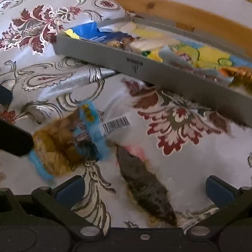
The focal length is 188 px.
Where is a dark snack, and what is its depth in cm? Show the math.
Pixel: (147, 189)
Opposite edges: (130, 195), (156, 176)
Apparent size = √((156 - 130)² + (195 - 176)²) = 32 px
Real size ≈ 2.7 cm
Depth = focal length × real size / apparent size = 188 × 2.7 / 32 = 15.9 cm
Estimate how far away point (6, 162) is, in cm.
15.0
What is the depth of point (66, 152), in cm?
17.0
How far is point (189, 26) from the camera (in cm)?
40.9
